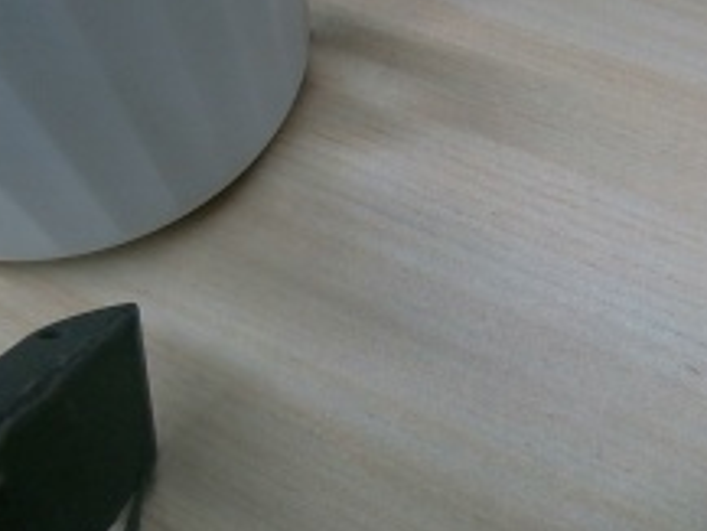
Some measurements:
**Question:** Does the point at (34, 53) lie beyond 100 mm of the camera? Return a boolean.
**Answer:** false

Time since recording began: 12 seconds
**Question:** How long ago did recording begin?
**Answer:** 12 seconds

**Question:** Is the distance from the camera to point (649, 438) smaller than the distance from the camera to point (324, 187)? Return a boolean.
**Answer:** true

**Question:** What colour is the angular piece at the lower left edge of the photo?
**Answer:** Black or very dark

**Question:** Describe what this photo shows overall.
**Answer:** A rounded object with broad ridges down its side stands on a flat surface, partly cut off at the upper left. What looks like a gripper finger pokes in at the lower left. The rest of the surface in view is empty.

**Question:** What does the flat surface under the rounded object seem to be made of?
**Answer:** It seems to be made of wood, or something with a wood-grain finish.

